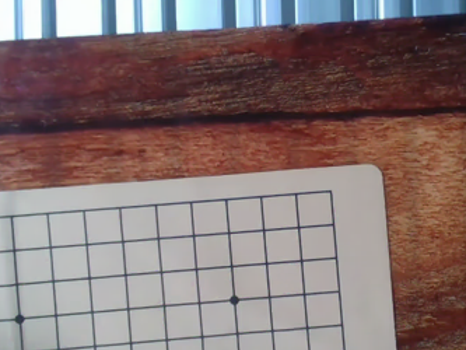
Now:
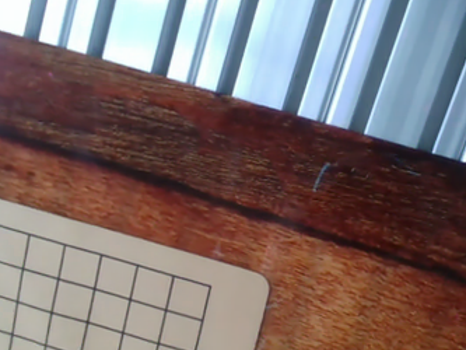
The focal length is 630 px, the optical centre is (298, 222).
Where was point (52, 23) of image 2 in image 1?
[124, 16]
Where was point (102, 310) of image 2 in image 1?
[242, 249]
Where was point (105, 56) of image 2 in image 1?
[180, 28]
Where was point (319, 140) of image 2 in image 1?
[380, 34]
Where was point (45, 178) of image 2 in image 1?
[156, 150]
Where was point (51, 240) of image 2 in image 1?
[176, 203]
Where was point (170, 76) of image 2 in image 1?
[239, 26]
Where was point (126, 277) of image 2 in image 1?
[254, 211]
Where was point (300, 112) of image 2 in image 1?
[356, 18]
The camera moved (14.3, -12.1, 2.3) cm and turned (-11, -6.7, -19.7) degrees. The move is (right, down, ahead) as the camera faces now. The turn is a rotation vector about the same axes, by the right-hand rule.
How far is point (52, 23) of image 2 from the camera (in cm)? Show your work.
Match in image 1: (124, 16)
Lens distortion: small
Without the rotation = (124, 16) rotated by (11, 6.7, 19.7) degrees = (294, -160)
Disparity in x = 294 - 52 = 242 px
Pixels from centre = 294 - 298 = -4 px
Depth = (focal length * move right - pixels from centre * move ahead) / disparity = (630 * 14.3 - (-4) * 2.3) / 242 = (9009 - (-9.2)) / 242 = 9018.2 / 242 = 37.3 cm
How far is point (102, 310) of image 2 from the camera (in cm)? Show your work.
Match in image 1: (242, 249)
Lens distortion: small
Without the rotation = (242, 249) rotated by (11, 6.7, 19.7) degrees = (329, 122)
Disparity in x = 329 - 102 = 227 px
Pixels from centre = 329 - 298 = 31 px
Depth = (focal length * move right - pixels from centre * move ahead) / disparity = (630 * 14.3 - 31 * 2.3) / 227 = (9009 - 71.3) / 227 = 8937.7 / 227 = 39.4 cm
